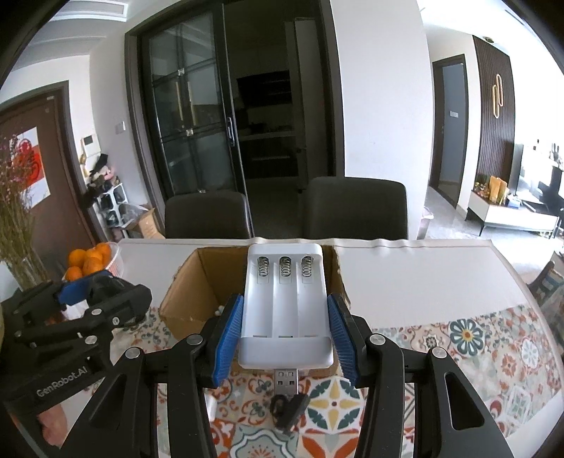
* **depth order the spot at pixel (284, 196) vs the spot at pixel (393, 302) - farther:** The spot at pixel (284, 196)
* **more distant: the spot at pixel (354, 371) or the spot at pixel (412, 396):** The spot at pixel (412, 396)
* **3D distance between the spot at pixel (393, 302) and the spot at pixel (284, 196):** 101 in
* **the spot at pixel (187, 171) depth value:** 62 in
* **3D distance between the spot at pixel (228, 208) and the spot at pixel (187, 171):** 46 in
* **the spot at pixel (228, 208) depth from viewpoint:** 27 in
